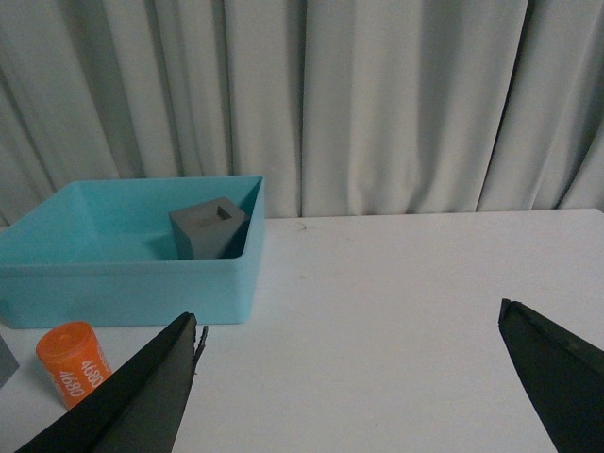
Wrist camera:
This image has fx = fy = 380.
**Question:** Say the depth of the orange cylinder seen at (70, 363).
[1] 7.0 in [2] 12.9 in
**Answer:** 2

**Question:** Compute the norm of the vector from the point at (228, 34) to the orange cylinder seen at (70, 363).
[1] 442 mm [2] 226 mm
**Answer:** 1

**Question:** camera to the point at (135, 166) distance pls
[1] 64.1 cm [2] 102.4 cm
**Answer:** 1

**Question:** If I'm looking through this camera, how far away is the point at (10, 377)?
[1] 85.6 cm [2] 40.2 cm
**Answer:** 2

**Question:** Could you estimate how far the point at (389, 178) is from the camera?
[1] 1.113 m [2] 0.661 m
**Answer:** 2

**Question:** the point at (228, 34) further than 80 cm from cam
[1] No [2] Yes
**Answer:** 1

